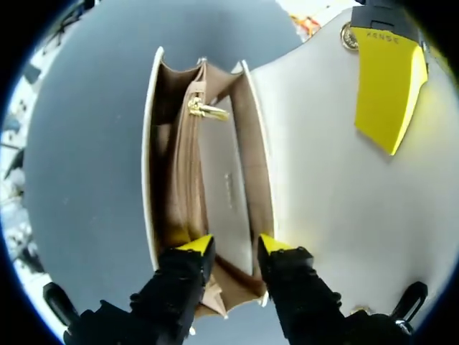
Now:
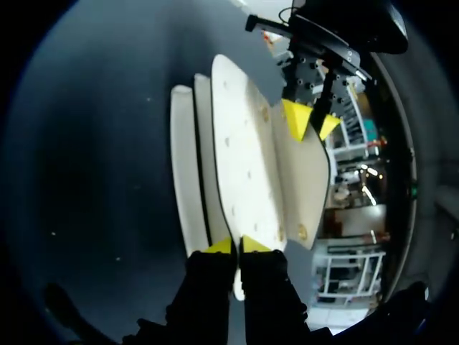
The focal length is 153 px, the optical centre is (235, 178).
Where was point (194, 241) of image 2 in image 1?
[140, 222]
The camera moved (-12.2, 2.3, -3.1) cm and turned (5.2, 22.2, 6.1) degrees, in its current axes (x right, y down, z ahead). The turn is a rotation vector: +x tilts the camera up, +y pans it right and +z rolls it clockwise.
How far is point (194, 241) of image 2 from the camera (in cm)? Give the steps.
Match in image 1: (140, 222)
Lens distortion: too large to triangulate
Depth by eye ≈ 12.6 cm
